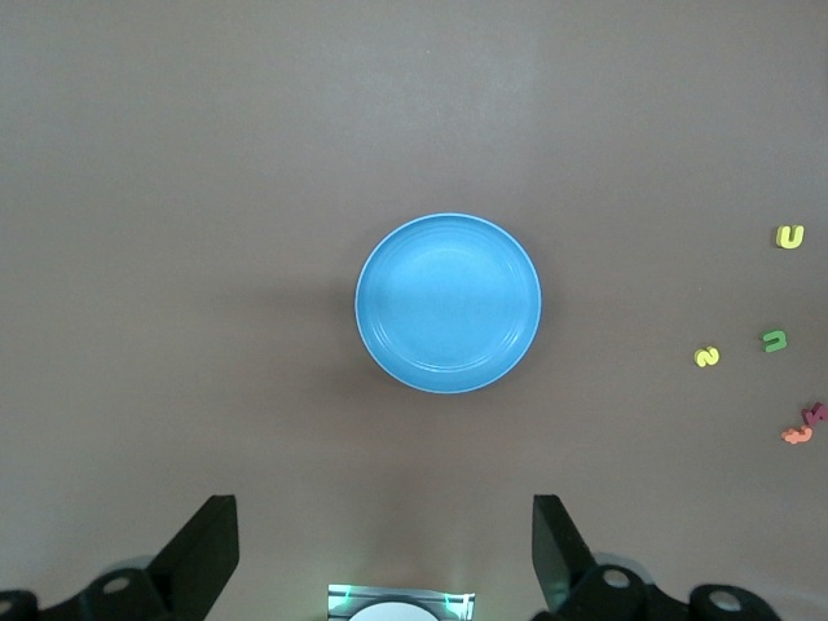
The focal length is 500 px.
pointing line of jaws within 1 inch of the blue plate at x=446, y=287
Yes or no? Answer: No.
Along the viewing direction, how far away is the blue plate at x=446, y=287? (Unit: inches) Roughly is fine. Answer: 21
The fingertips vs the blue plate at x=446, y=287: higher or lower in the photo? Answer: Lower.
